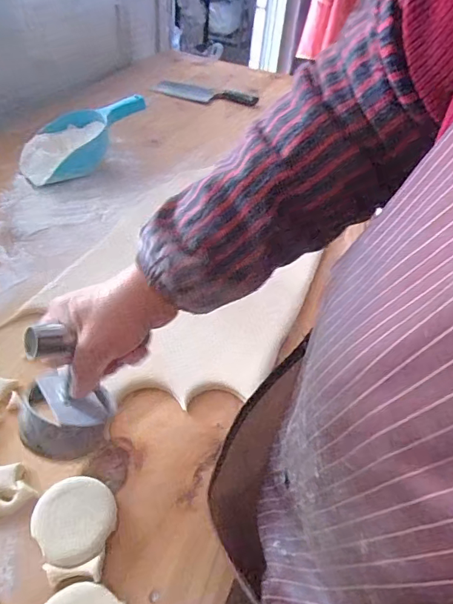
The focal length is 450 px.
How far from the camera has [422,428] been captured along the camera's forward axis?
155 mm

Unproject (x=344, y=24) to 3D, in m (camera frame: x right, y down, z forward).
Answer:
(0.558, -1.315, 2.101)

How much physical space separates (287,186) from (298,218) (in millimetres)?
25

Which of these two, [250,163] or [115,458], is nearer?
[250,163]

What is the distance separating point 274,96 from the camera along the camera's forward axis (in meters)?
1.224

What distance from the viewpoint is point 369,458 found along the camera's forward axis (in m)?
0.184

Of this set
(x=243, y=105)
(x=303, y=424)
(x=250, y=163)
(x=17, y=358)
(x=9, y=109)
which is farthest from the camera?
(x=243, y=105)

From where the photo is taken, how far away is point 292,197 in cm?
31.4

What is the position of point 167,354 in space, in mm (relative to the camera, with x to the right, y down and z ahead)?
(-68, 58, 509)

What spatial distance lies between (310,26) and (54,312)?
2.389 metres

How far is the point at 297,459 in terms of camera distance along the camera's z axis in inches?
10.07

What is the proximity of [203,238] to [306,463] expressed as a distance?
162 mm

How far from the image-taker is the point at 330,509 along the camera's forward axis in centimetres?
21.9

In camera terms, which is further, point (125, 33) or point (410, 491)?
point (125, 33)

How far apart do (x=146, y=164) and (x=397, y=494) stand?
83.0 cm

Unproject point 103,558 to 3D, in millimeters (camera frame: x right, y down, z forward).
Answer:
(-106, 220, 389)

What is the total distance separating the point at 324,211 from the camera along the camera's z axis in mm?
324

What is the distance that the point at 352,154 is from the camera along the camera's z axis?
30.1 cm

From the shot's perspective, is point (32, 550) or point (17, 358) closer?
point (32, 550)

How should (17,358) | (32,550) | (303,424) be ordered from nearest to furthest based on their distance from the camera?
(303,424)
(32,550)
(17,358)

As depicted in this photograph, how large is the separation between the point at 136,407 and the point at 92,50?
116.0 cm

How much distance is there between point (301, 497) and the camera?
0.814ft

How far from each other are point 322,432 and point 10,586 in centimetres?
32.3
